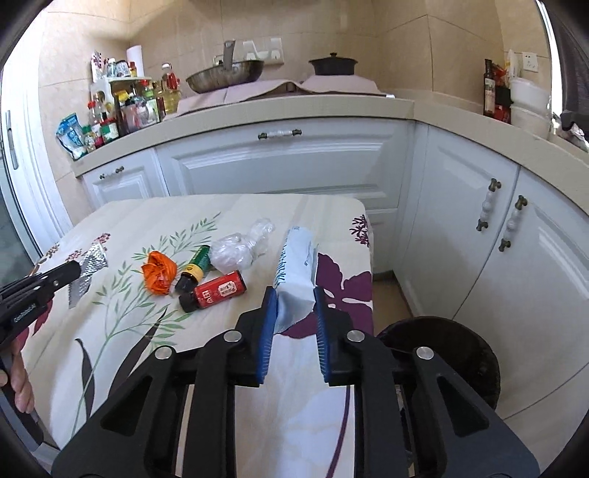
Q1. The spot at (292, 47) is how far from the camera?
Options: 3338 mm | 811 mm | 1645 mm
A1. 811 mm

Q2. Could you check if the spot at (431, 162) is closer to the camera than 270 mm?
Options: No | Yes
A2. No

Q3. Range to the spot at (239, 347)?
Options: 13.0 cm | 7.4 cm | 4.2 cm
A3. 7.4 cm

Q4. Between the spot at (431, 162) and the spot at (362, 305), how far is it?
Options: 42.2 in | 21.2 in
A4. 21.2 in

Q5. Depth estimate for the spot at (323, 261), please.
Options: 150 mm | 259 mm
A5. 259 mm

